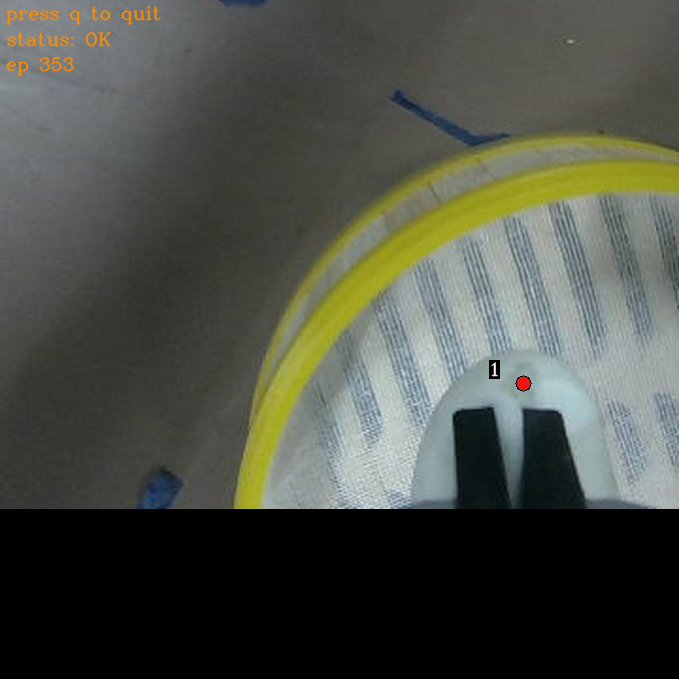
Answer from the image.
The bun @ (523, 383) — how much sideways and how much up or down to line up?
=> 0.4 cm right and 1.3 cm up in the gripper's frame.
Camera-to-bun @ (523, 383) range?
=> Close to 16.8 cm.
